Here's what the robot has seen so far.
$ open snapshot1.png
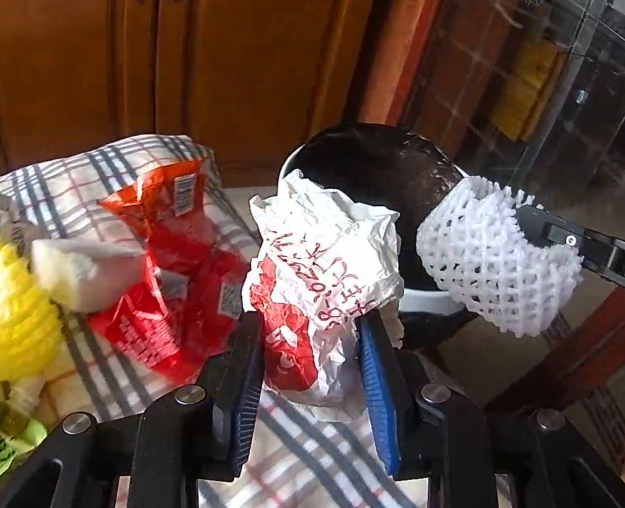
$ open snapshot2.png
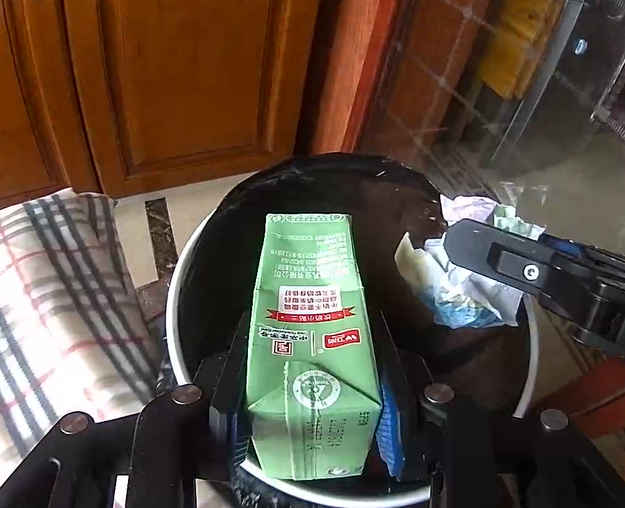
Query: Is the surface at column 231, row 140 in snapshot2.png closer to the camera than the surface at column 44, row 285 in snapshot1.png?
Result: no
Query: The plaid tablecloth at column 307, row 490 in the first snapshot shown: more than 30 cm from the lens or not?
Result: no
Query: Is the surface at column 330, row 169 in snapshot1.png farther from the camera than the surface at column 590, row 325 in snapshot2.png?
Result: yes
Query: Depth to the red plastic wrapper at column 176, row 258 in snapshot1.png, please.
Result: 17.6 cm
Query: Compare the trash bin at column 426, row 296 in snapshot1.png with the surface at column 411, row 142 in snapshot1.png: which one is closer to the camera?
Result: the trash bin at column 426, row 296 in snapshot1.png
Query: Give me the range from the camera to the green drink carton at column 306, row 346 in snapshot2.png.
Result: 9.5 cm
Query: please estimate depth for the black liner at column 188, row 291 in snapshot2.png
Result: 16.8 cm
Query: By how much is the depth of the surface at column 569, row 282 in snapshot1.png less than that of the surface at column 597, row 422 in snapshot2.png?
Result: 17.3 cm
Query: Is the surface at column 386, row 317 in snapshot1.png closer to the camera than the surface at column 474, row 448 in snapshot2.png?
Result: no
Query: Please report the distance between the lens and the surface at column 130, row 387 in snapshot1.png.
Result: 19.0 cm
